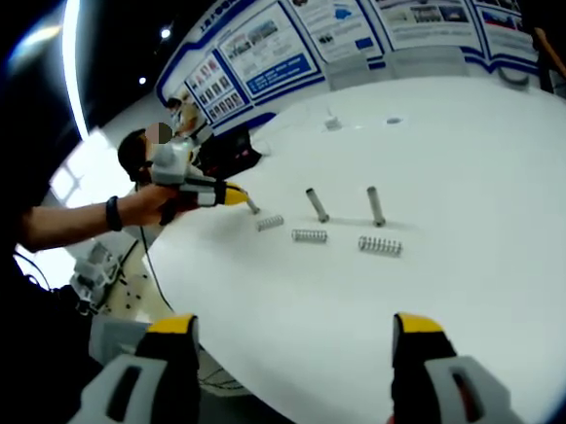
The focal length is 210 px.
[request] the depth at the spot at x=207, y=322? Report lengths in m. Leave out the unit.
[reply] 0.263
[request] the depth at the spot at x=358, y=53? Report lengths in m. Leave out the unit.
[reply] 1.483
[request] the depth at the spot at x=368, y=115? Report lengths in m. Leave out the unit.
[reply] 0.517
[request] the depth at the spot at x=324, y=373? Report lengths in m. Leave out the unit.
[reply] 0.146
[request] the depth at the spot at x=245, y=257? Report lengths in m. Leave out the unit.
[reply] 0.327
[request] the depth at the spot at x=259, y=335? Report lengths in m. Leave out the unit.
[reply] 0.211
